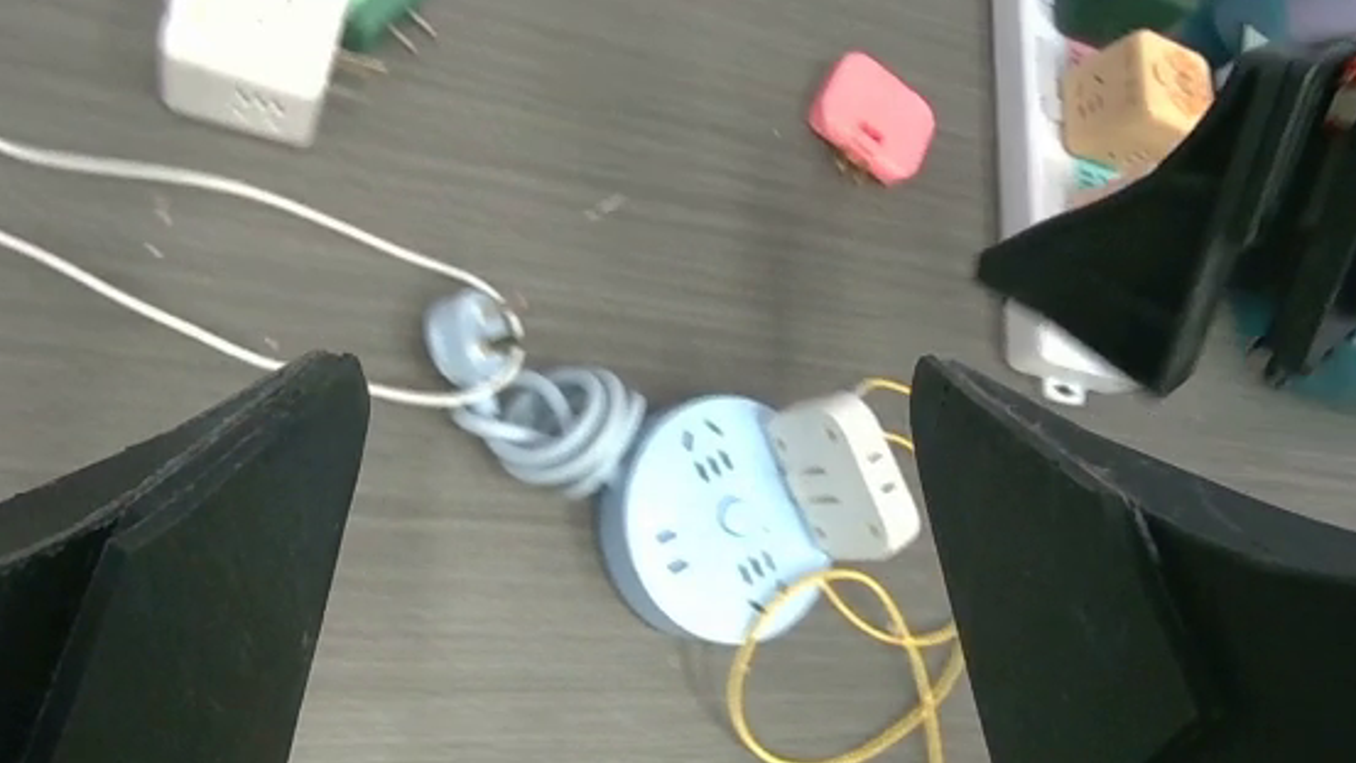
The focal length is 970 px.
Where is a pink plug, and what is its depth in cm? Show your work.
Position in the image: (879, 121)
Opposite edges: (828, 83), (923, 159)
Span in the image = √((923 - 828)² + (159 - 83)²) = 122 px
Physical span ≈ 6.7 cm
Distance from the camera = focal length · physical span / span in the image = 970 · 6.7 / 122 = 53.3 cm
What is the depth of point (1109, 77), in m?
0.53
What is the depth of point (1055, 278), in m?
0.31
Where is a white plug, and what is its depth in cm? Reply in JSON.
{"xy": [256, 13], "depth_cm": 35.1}
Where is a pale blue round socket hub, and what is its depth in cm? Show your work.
Position in the image: (702, 538)
Opposite edges: (661, 418), (744, 631)
Span in the image = √((744 - 661)² + (631 - 418)²) = 229 px
Physical span ≈ 9.1 cm
Distance from the camera = focal length · physical span / span in the image = 970 · 9.1 / 229 = 38.5 cm
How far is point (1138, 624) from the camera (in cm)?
8.0
